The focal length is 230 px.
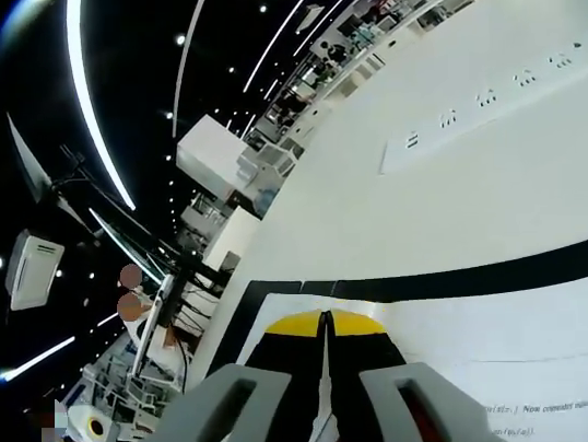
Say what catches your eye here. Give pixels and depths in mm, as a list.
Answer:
- white page [486,348]: 47 mm

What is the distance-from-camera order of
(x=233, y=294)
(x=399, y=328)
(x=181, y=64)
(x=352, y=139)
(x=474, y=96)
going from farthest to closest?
1. (x=181, y=64)
2. (x=233, y=294)
3. (x=352, y=139)
4. (x=474, y=96)
5. (x=399, y=328)

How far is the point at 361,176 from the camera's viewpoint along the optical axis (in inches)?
9.05

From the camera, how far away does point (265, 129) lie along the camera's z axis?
5.01 metres

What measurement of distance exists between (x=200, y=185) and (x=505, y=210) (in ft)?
17.27

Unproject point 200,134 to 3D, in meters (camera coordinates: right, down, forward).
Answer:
(-1.996, -1.772, 4.308)

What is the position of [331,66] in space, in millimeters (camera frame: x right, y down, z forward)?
(756, -3490, 4315)

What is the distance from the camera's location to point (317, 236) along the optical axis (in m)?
0.23

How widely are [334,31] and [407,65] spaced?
5513 mm

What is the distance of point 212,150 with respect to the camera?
4.29 m

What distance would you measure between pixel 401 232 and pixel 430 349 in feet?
0.26

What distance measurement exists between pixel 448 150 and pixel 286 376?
160mm

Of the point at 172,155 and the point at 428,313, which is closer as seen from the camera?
the point at 428,313

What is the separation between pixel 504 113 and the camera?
0.290ft

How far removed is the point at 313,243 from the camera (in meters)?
0.23

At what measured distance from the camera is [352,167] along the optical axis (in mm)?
266

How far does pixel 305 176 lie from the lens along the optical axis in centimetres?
45.9

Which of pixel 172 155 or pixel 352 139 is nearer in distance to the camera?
pixel 352 139
